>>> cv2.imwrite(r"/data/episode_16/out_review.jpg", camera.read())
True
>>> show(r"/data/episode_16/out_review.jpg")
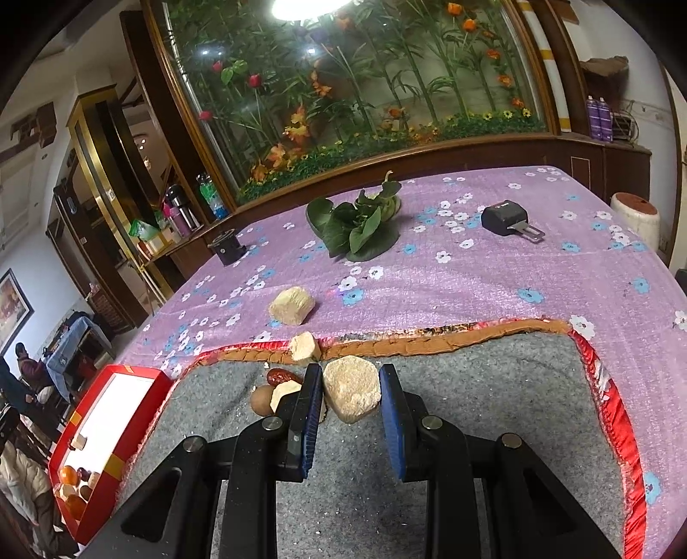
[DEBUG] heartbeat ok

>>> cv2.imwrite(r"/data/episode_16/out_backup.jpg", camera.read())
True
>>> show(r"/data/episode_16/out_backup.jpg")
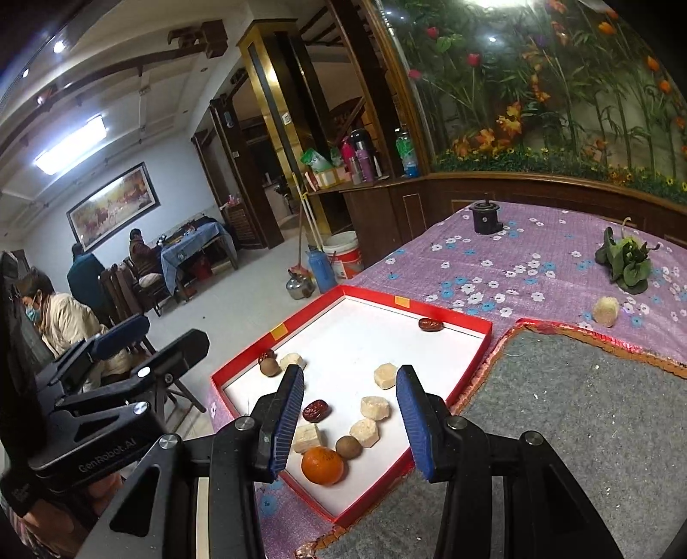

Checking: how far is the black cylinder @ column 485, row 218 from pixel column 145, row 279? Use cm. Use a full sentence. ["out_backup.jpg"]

The real-world distance between the black cylinder @ column 485, row 218 and pixel column 145, row 279 is approximately 383.5 centimeters.

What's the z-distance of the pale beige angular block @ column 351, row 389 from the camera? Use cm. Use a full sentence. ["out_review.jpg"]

From the lens, the pale beige angular block @ column 351, row 389 is about 10.8 centimeters away.

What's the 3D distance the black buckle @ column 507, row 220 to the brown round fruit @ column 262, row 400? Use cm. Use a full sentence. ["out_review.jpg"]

The actual distance between the black buckle @ column 507, row 220 and the brown round fruit @ column 262, row 400 is close to 30.2 centimeters.

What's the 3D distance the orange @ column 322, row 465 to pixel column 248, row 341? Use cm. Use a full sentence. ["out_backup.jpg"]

The vector from the orange @ column 322, row 465 to pixel column 248, row 341 has a length of 179.6 centimeters.

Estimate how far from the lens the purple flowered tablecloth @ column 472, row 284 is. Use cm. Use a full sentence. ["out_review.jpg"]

The range from the camera to the purple flowered tablecloth @ column 472, row 284 is 21.6 centimeters.

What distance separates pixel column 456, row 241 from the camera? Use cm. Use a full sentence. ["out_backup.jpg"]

From the lens, pixel column 456, row 241 is about 51.5 centimeters away.

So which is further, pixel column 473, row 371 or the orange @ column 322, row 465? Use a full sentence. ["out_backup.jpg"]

Comparing pixel column 473, row 371 with the orange @ column 322, row 465, the object at greater depth is pixel column 473, row 371.

